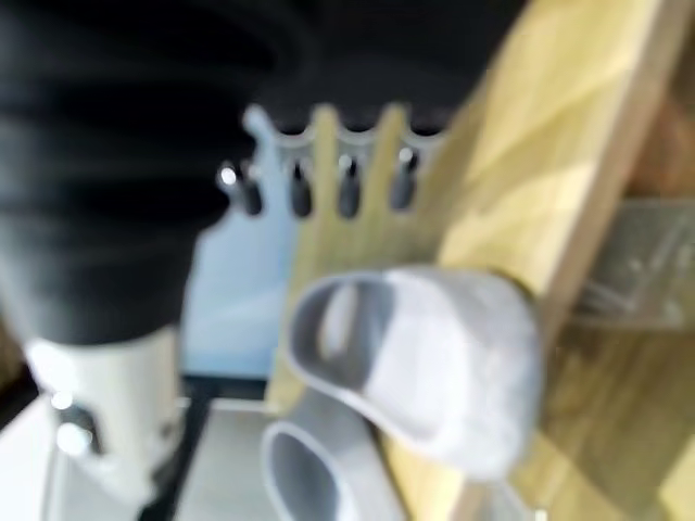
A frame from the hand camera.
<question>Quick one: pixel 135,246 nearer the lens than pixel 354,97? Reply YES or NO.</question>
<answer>NO</answer>
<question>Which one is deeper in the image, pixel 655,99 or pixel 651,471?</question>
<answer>pixel 651,471</answer>
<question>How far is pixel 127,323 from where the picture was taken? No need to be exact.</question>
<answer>approximately 11 centimeters</answer>
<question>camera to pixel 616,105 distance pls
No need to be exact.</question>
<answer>approximately 11 centimeters</answer>
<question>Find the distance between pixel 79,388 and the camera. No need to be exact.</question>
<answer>approximately 12 centimeters</answer>
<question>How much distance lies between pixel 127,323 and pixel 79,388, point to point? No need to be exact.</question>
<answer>approximately 4 centimeters</answer>
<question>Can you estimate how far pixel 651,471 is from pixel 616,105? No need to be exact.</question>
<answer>approximately 28 centimeters</answer>
